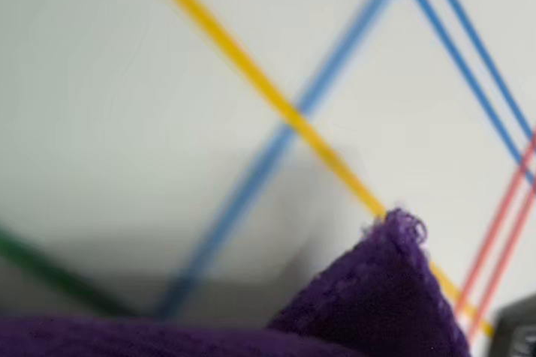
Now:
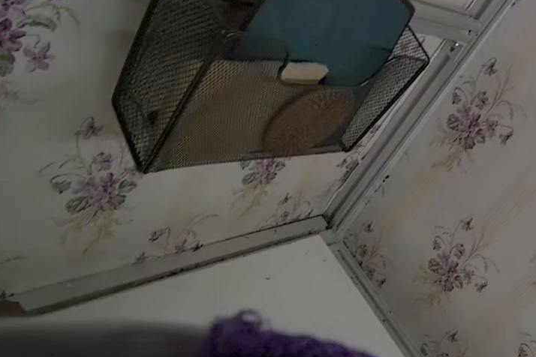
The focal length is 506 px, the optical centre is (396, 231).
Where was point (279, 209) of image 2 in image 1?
out of view
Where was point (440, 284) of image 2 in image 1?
hidden
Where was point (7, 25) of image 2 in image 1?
out of view
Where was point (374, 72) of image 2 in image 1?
out of view
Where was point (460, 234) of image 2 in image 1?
hidden
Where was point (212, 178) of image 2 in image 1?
out of view
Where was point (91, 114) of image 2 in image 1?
out of view
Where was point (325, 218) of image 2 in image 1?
hidden
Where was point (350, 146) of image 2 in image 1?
out of view
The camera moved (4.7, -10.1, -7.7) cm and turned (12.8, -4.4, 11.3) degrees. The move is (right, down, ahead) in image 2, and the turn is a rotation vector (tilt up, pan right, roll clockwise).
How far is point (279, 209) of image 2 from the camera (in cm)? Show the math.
Same point in image 1: out of view, so can't triangulate
Estimated depth ≈ 80.6 cm
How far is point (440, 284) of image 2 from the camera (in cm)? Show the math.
Same point in image 1: hidden, so can't triangulate
Estimated depth ≈ 86.5 cm
